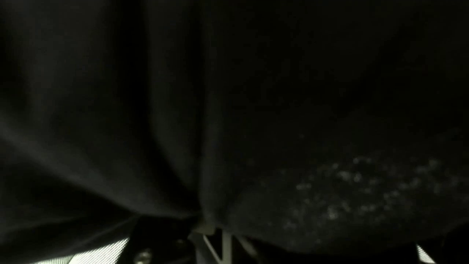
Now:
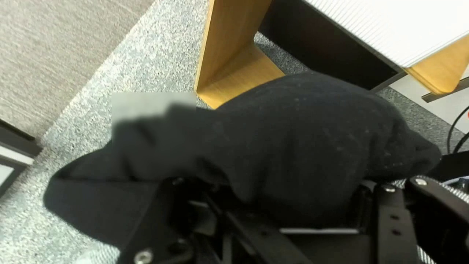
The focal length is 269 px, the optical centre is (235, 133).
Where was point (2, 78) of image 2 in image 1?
out of view
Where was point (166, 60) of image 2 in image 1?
out of view
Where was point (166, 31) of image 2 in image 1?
out of view
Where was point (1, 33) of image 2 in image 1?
out of view
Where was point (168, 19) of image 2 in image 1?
out of view
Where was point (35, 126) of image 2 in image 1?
out of view
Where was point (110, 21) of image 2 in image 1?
out of view
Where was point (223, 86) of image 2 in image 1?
out of view
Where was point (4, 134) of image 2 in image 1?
out of view
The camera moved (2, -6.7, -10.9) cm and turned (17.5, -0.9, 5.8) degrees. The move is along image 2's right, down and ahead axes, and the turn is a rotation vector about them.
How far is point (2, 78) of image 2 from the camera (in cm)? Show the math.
In image 1: out of view, so can't triangulate
Depth ~ 98.4 cm
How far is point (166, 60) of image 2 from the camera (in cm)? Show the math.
In image 1: out of view, so can't triangulate
Depth ~ 113.7 cm
